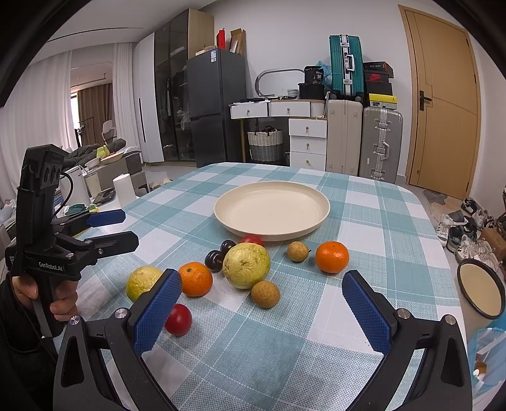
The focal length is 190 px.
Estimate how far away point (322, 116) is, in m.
1.532
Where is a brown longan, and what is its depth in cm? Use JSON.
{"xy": [265, 294], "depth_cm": 18.8}
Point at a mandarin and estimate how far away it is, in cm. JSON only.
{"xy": [332, 257], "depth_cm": 22.1}
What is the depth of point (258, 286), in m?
0.196
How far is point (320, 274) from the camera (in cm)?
23.8
